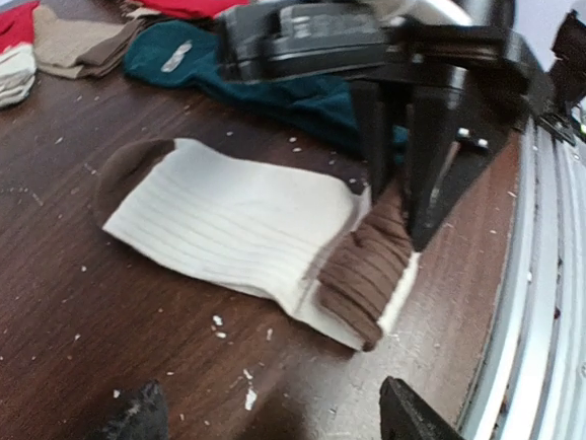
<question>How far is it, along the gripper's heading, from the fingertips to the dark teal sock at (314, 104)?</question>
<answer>17 cm</answer>
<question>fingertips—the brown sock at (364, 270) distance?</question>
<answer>7 cm</answer>
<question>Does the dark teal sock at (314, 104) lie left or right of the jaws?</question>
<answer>right</answer>
